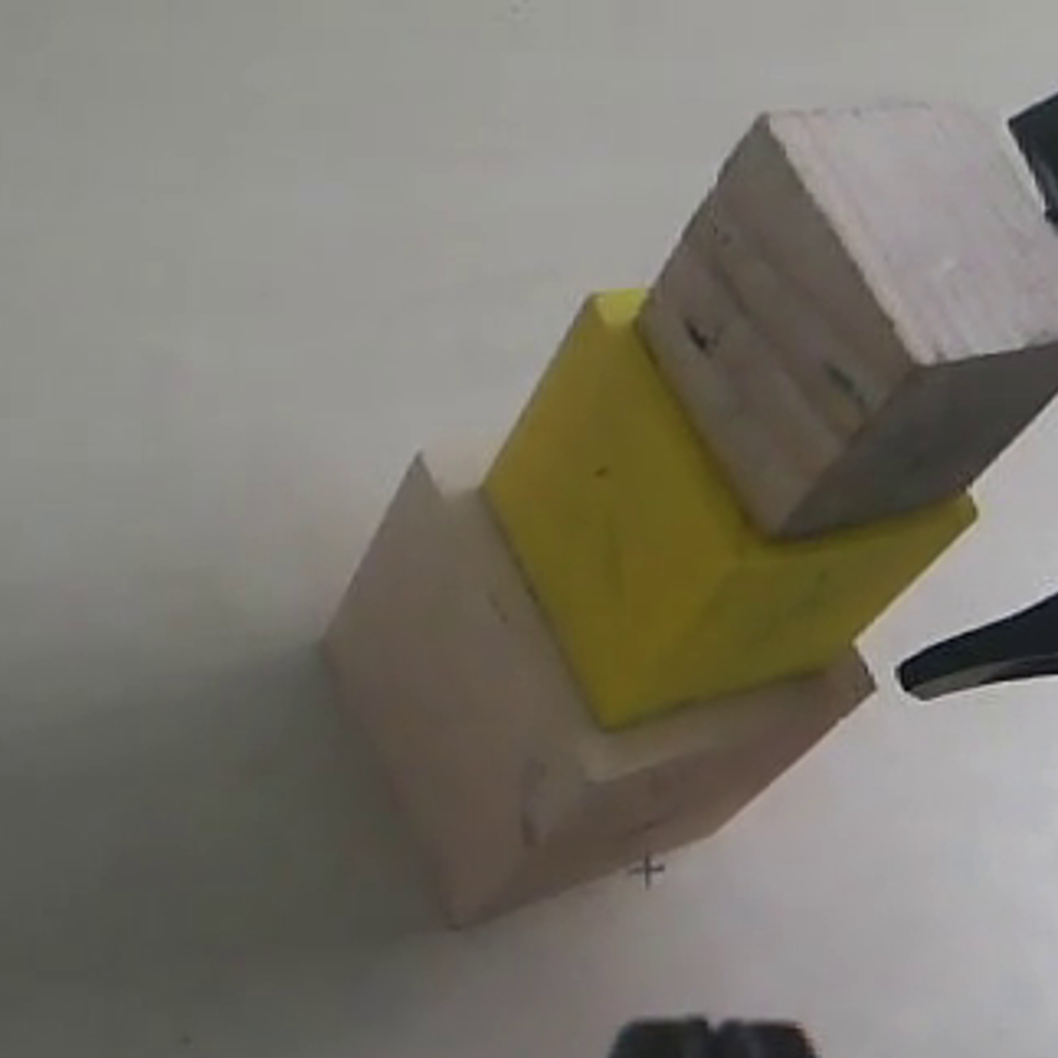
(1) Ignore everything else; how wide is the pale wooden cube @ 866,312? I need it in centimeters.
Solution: About 6.8 cm.
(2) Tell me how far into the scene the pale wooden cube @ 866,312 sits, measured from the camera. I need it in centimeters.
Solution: Roughly 24.5 cm from the viewpoint.
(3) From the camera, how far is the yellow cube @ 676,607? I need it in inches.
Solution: Roughly 11.3 in from the viewpoint.
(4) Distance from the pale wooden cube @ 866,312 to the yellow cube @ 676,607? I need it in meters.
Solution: roughly 0.066 m
